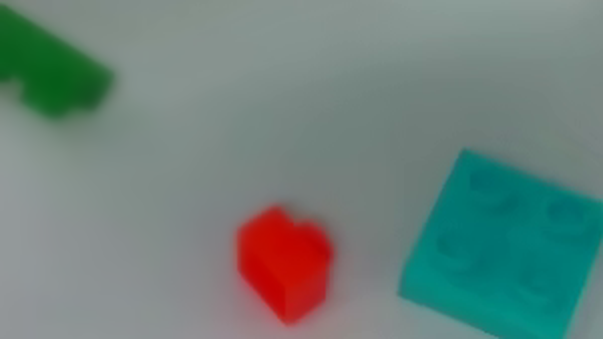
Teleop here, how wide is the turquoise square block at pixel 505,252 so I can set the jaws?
31 mm or so.
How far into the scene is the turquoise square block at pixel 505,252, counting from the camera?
Its depth is about 227 mm.
